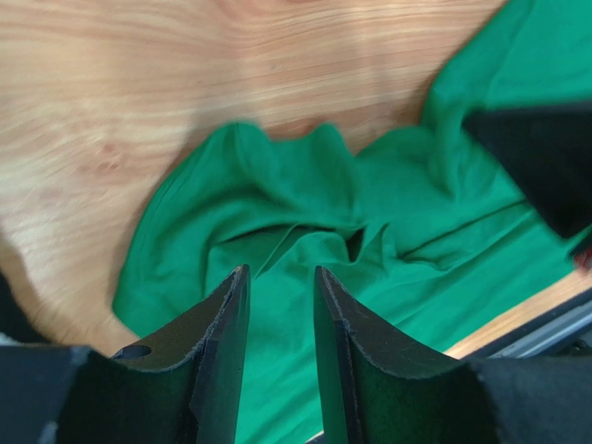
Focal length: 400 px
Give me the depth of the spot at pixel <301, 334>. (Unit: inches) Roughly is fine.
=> 12 in
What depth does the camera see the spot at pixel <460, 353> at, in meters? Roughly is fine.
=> 0.42 m
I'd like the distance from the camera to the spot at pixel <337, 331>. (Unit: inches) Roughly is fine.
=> 3 in
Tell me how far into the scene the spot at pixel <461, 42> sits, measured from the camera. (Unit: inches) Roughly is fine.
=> 14 in
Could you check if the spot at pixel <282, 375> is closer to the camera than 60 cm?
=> yes
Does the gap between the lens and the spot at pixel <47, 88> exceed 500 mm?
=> no
